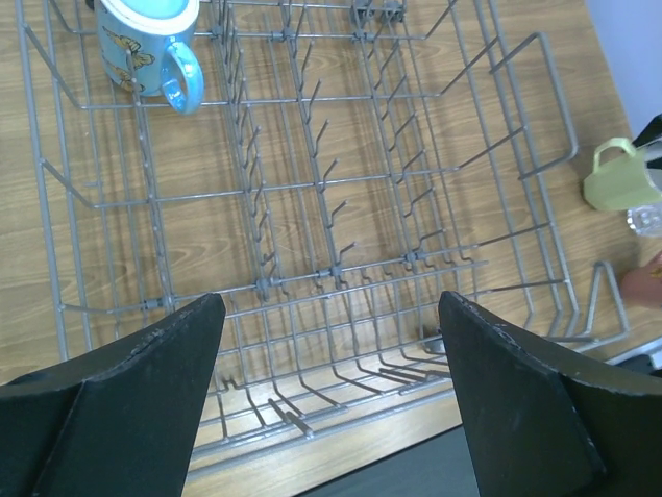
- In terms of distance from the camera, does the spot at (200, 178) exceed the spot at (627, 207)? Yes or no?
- No.
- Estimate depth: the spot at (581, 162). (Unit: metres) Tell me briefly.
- Roughly 0.657 metres.
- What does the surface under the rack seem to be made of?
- Wood or wood-look material
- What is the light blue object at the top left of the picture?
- Mug
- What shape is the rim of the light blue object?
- Round
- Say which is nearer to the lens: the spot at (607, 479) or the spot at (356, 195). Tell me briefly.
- The spot at (607, 479), by the look of it.
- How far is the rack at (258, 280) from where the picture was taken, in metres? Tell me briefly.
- The depth is 0.462 metres.
